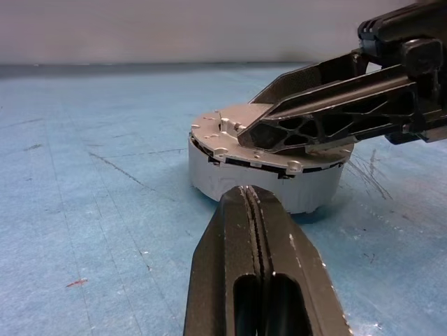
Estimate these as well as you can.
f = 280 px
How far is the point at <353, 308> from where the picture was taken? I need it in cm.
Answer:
10.8
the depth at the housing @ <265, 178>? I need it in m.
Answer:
0.133
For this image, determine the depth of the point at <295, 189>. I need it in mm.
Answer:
137
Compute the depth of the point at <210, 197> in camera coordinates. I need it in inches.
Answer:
6.0
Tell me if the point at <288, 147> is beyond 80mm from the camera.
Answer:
yes
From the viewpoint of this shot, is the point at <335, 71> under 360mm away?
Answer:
yes
